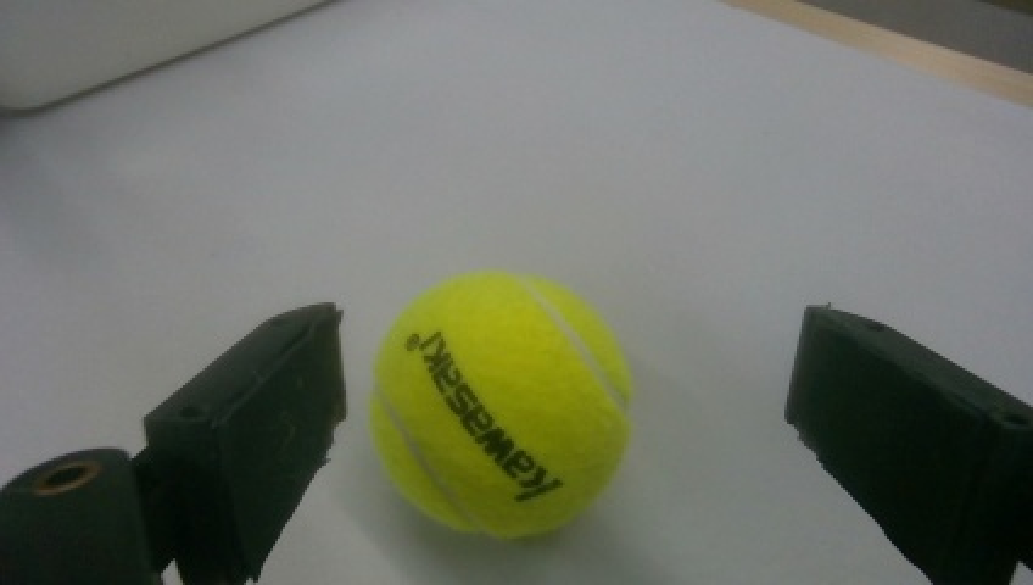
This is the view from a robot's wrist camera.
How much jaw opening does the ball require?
6.0 cm
